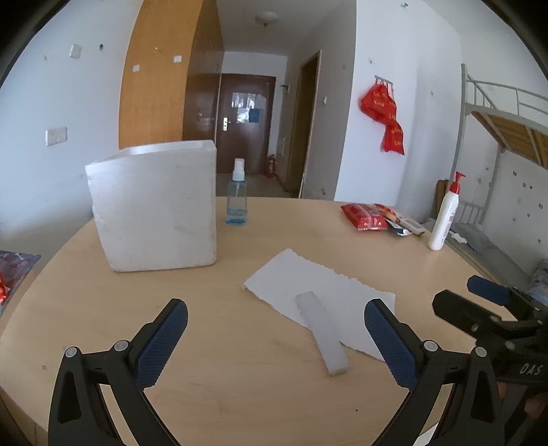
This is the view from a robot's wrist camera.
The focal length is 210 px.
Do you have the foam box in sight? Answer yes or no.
Yes.
